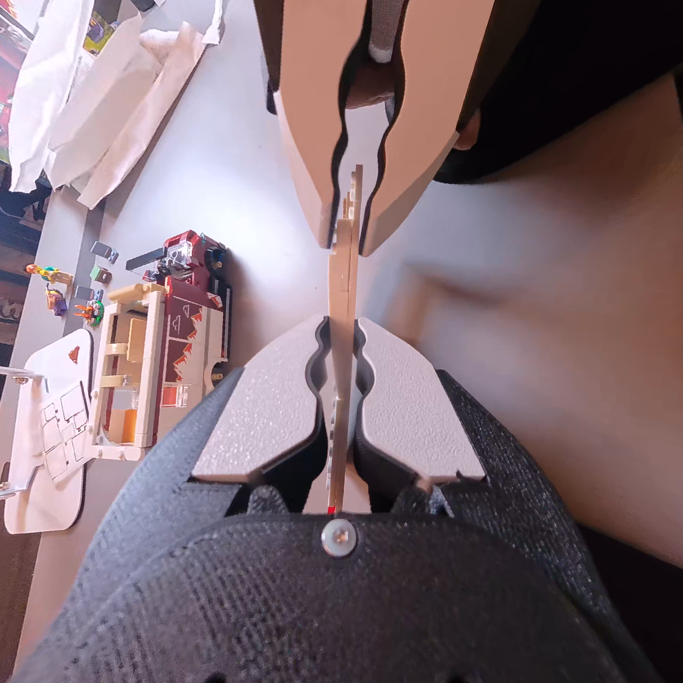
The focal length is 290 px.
Tell which is farther away: the spot at pixel [554, 363] or the spot at pixel [308, 58].

It would be the spot at pixel [554, 363].

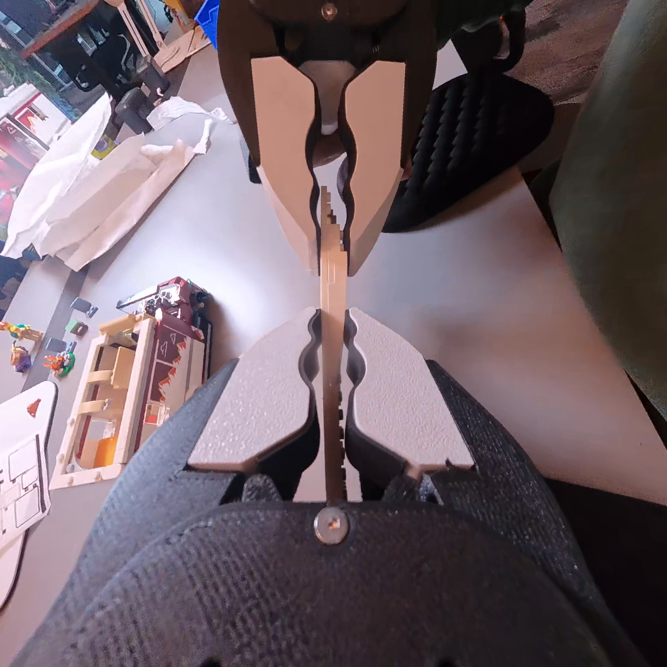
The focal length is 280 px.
Tell which is farther away: the spot at pixel [547, 332] or the spot at pixel [592, 38].

It would be the spot at pixel [592, 38].

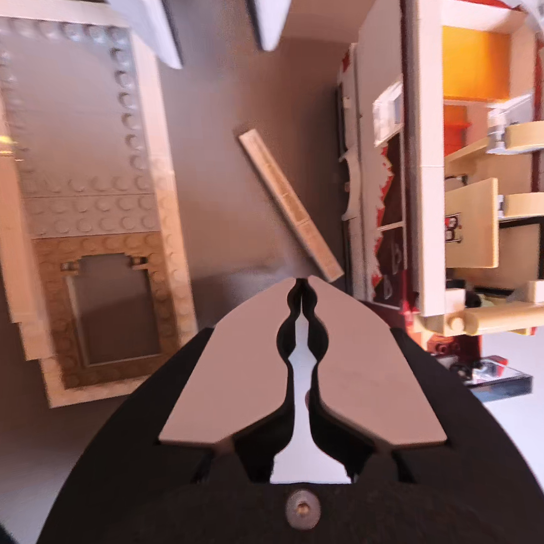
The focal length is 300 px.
Tell which is farther away: the spot at pixel [139, 472] or the spot at pixel [77, 334].

It would be the spot at pixel [77, 334].

